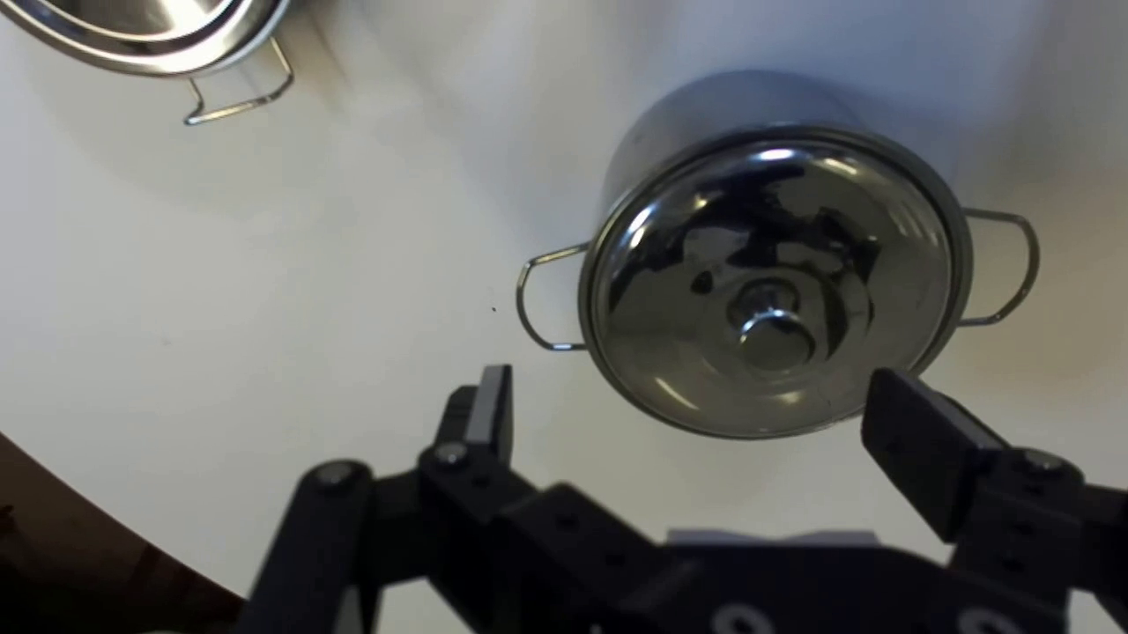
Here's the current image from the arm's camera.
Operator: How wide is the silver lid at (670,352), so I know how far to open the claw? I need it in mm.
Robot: The silver lid at (670,352): about 93 millimeters.
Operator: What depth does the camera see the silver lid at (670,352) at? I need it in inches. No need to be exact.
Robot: Roughly 7 inches.
